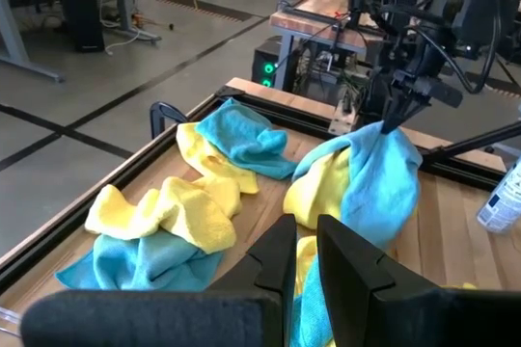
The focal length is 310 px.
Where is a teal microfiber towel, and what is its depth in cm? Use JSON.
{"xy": [150, 263], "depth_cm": 35.7}
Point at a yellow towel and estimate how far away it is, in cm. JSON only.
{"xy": [203, 155], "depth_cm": 59.0}
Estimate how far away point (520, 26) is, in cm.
131.1
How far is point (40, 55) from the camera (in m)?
2.728
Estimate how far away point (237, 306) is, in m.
0.035
